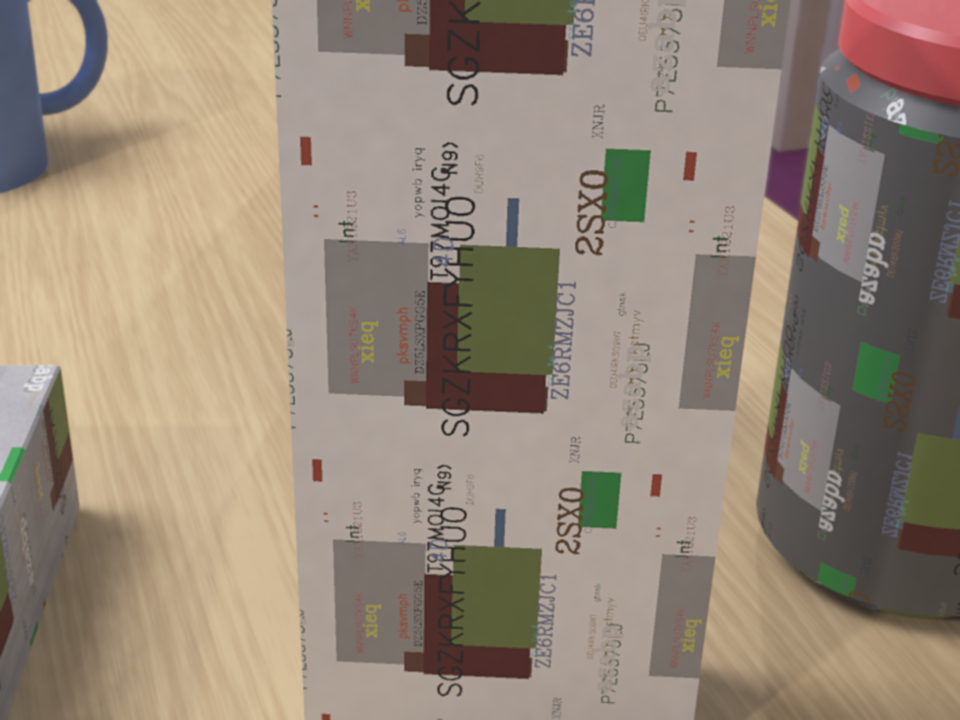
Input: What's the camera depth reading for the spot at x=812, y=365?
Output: 35.3 cm
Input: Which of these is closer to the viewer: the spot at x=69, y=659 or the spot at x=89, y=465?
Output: The spot at x=69, y=659
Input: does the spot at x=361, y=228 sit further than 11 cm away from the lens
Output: Yep
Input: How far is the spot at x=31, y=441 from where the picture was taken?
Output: 34.9 cm
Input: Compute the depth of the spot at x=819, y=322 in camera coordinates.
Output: 34.7 cm
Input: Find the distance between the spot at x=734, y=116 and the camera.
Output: 24.6 cm
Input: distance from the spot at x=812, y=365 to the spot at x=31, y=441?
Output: 19.4 cm
